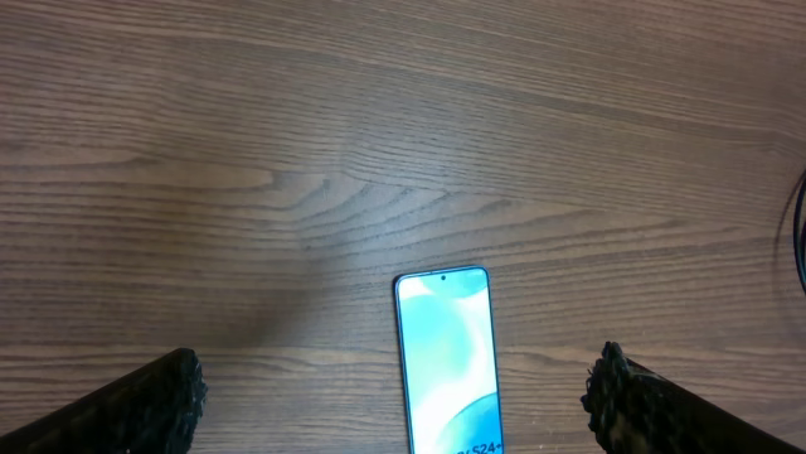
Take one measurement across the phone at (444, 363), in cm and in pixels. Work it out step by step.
Real size ≈ 7.4 cm
Edge pixels: (402, 367), (495, 359)
Size in pixels = √((495 − 402)² + (367 − 359)²) = 93 px
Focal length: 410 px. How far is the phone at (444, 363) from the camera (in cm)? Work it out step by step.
Depth = focal length × real size / size in pixels = 410 × 7.4 / 93 = 32.6 cm
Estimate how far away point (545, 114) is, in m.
0.34
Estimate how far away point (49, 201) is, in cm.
25.2
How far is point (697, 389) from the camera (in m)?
0.39
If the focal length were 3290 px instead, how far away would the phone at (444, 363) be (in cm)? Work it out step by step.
Depth = focal length × real size / size in pixels = 3290 × 7.4 / 93 = 261.8 cm
